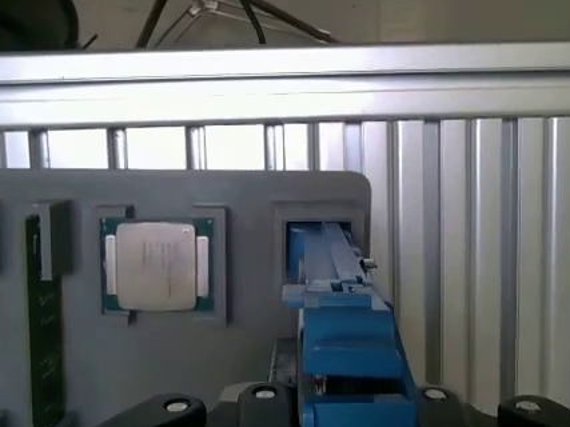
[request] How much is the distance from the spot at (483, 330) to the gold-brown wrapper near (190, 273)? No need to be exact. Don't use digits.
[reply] gold-brown wrapper not visible
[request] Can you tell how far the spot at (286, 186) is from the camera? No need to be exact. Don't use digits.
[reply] ten inches
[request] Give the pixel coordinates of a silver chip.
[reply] (158, 266)
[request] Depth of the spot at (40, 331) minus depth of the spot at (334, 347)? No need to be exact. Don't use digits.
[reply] six inches
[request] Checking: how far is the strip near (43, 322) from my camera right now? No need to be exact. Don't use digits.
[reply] ten inches
